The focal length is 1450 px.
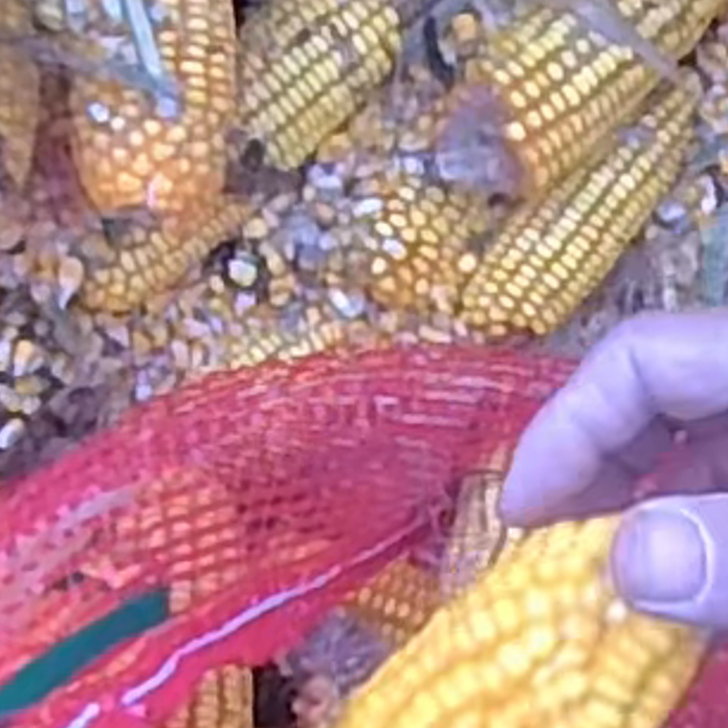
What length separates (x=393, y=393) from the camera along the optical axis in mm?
528

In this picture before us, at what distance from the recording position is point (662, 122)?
520 mm

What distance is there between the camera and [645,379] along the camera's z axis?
279 mm

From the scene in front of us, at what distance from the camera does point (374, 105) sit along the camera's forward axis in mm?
507

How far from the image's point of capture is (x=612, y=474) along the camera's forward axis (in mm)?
308

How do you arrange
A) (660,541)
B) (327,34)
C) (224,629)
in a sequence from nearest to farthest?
(660,541) < (224,629) < (327,34)

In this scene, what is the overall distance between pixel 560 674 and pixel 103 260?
10.75 inches

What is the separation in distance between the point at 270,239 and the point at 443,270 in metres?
0.06

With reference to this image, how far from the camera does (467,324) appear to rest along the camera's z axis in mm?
528

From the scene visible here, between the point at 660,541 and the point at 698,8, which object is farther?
the point at 698,8

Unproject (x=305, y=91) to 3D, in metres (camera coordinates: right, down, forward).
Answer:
(-0.020, -0.092, 0.489)

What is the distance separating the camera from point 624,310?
0.54 metres

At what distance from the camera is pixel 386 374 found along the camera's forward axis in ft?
1.73

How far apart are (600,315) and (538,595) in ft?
0.98

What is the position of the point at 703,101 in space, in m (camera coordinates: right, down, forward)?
(0.122, -0.095, 0.524)

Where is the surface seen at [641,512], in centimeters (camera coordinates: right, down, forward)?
(4.5, 2.4, 23.5)

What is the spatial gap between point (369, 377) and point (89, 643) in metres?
0.22

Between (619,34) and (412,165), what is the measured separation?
0.08 m

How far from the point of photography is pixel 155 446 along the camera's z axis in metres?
0.49

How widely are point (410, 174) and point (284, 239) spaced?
0.05m

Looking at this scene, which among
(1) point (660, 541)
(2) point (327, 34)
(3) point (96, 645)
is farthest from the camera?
(2) point (327, 34)

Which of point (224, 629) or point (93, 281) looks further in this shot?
point (93, 281)

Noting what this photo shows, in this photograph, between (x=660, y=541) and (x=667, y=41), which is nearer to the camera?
(x=660, y=541)
